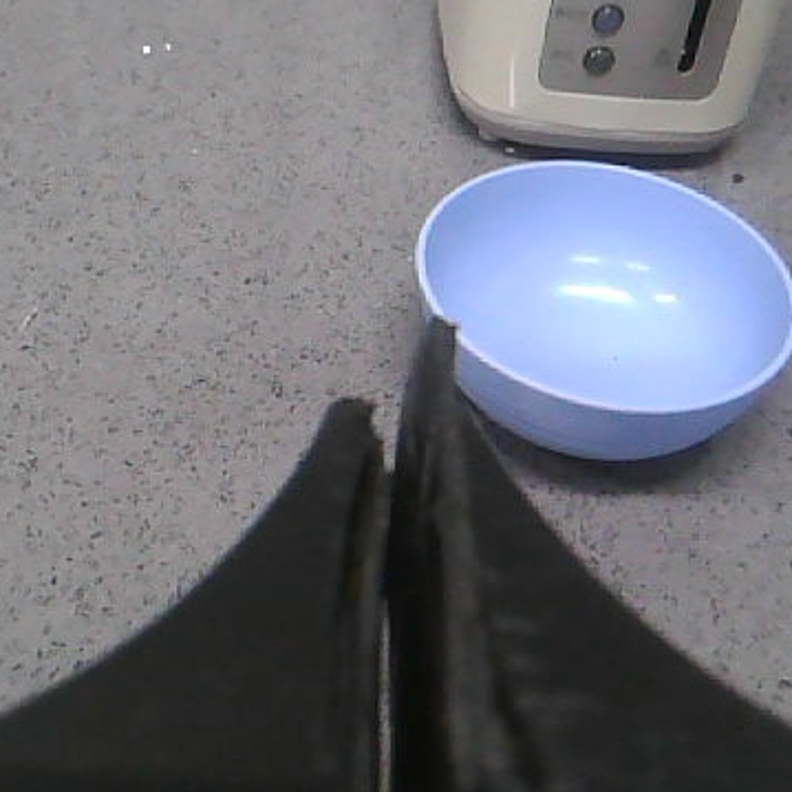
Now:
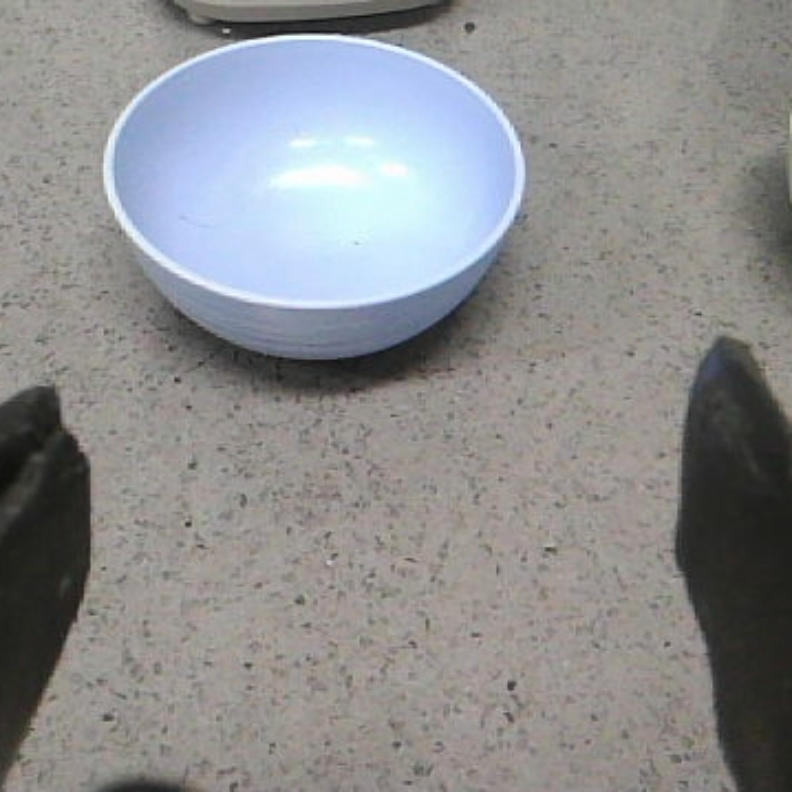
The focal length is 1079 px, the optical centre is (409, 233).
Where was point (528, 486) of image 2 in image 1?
[768, 618]
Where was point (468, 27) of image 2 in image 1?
[736, 178]
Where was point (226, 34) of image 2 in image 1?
[509, 152]
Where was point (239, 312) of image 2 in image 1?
[524, 396]
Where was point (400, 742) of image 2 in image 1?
out of view
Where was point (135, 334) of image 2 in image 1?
hidden
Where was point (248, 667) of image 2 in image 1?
hidden
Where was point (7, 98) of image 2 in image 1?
[318, 181]
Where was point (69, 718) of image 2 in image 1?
hidden
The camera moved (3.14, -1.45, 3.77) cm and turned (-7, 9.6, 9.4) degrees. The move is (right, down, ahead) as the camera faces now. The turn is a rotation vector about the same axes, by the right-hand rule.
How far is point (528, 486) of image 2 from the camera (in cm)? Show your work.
In image 1: (768, 618)
Lens distortion: small
With the camera's turn undone = (768, 618) rotated by (7, -9.6, -9.4) degrees = (611, 418)
Disparity in x = 611 − 528 = 83 px
Pixels from centre = 611 − 409 = 202 px
Depth = (focal length × move right − pixels from centre × move ahead) ÷ disparity = (1079 × 3.14 − 202 × 3.77) ÷ 83 = (3388.06 − 761.54) ÷ 83 = 2626.52 ÷ 83 = 31.6 cm
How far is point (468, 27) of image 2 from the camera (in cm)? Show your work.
In image 1: (736, 178)
Lens distortion: small
With the camera's turn undone = (736, 178) rotated by (7, -9.6, -9.4) degrees = (527, 11)
Disparity in x = 527 − 468 = 59 px
Pixels from centre = 527 − 409 = 118 px
Depth = (focal length × move right − pixels from centre × move ahead) ÷ disparity = (1079 × 3.14 − 118 × 3.77) ÷ 59 = (3388.06 − 444.86) ÷ 59 = 2943.2 ÷ 59 = 49.9 cm
